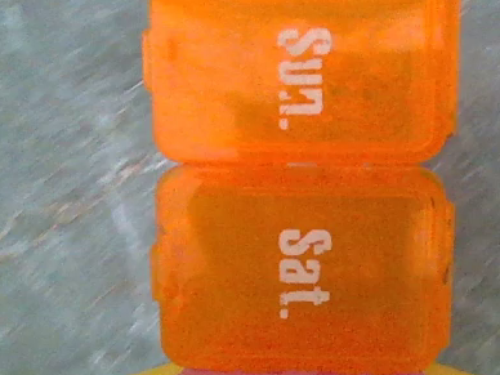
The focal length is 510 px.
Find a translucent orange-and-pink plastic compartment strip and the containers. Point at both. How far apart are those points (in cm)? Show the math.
Translucent orange-and-pink plastic compartment strip: at (304, 152), depth ≈ 6.5 cm
Containers: at (300, 241), depth ≈ 6.6 cm
Difference in the image plane ≈ 1.2 cm
Depth difference = 6.6 - 6.5 = 0.1 cm
Total distance = √(difference in the image plane² + depth difference²) = √(1.2² + 0.1²) = 1.2 cm
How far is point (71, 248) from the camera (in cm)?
14.7
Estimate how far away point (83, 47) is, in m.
0.14
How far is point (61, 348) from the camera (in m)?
0.15
